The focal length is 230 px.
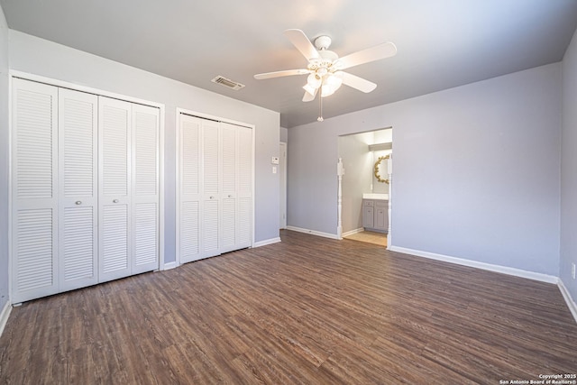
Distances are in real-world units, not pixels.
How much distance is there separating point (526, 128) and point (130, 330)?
15.2 feet

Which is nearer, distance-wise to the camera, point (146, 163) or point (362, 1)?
point (362, 1)

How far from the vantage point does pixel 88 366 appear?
4.68 ft

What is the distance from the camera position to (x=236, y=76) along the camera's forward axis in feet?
9.62

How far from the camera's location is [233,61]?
260 centimetres

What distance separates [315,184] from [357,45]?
319cm

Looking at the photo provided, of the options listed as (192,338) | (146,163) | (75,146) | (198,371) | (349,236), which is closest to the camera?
(198,371)

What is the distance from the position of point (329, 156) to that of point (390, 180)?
4.67ft

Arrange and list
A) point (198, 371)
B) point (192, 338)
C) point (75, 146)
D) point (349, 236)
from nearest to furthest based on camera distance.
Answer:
1. point (198, 371)
2. point (192, 338)
3. point (75, 146)
4. point (349, 236)

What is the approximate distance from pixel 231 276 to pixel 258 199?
163cm

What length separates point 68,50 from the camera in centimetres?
235

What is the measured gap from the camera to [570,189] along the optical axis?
7.31 feet

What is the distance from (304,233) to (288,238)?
0.68 meters

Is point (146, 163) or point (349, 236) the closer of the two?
point (146, 163)

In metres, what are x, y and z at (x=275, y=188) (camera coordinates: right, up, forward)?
(-0.25, 0.07, 4.46)

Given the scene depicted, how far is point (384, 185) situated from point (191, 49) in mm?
4949

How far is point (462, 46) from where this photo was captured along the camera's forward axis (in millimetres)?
2289

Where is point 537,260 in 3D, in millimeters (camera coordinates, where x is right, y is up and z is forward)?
(2984, -809, 2748)

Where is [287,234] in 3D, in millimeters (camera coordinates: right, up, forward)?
(-30, -950, 5145)

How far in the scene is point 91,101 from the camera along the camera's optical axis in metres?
2.48

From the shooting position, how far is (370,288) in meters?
2.51

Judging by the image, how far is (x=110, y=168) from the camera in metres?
2.60

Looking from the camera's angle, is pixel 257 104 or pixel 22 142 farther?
pixel 257 104
